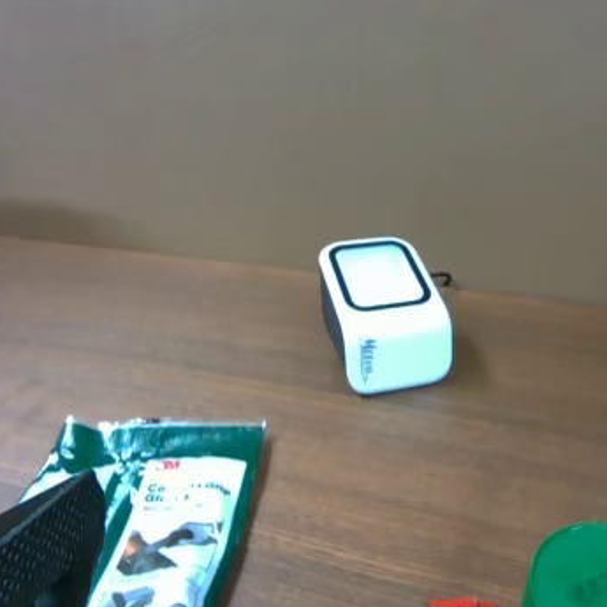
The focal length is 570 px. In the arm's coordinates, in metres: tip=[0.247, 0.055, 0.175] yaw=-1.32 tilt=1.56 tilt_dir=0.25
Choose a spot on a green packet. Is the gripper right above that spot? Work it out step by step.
Green packet: pixel (157, 507)
Spot straight below the gripper: below the picture
Offset right in the picture ≈ -0.126 m
Offset up in the picture ≈ 0.172 m
Picture right, in the arm's axes = (cos(yaw), sin(yaw)) = (cos(-1.32), sin(-1.32)) = (0.248, -0.969)
Picture up, in the arm's axes = (-sin(yaw), cos(yaw)) = (0.969, 0.248)
Move = offset right × picture right + offset up × picture up = -0.126 × (0.248, -0.969) + 0.172 × (0.969, 0.248) = (0.135, 0.165) m
Target = tip + move = (0.247, 0.055) + (0.135, 0.165) = (0.382, 0.220) m
Length of the move = √(0.135² + 0.165²) = 0.213 m
Lined up (within 0.02 m)? 0.213 ≥ 0.02, so no
